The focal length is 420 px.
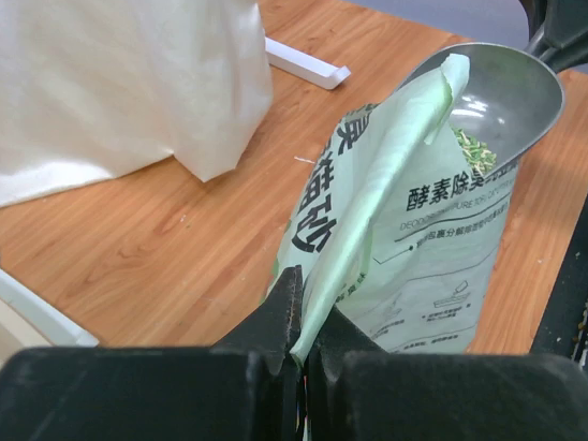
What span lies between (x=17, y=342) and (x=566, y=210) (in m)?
0.514

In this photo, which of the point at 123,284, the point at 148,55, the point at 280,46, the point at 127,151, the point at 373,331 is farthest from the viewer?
the point at 280,46

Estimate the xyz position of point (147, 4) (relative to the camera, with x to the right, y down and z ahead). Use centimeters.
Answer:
(-11.1, -16.3, 32.1)

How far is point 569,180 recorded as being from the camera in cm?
47.1

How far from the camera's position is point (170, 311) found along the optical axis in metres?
0.386

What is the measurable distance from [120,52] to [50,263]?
21.8 cm

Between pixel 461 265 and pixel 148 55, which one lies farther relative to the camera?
pixel 148 55

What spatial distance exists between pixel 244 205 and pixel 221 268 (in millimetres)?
82

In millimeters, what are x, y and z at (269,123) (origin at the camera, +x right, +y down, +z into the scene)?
(-31, -125, 548)

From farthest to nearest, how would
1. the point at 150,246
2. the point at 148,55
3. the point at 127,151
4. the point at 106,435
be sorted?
1. the point at 127,151
2. the point at 150,246
3. the point at 148,55
4. the point at 106,435

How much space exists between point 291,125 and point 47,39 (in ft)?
0.903

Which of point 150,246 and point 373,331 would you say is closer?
point 373,331

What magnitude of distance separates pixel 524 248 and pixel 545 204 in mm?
72

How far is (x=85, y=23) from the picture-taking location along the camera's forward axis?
1.214ft

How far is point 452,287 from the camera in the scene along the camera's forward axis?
23.0 cm

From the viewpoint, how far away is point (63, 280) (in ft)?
1.343

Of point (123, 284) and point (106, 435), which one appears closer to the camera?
point (106, 435)

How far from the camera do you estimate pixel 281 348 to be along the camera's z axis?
0.264 feet

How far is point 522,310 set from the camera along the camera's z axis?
1.224 feet

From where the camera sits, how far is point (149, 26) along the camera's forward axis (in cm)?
33.4

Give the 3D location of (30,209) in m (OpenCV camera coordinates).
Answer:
(-0.291, -0.012, 0.468)

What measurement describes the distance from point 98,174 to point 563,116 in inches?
23.25

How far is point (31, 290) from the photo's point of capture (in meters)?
0.404
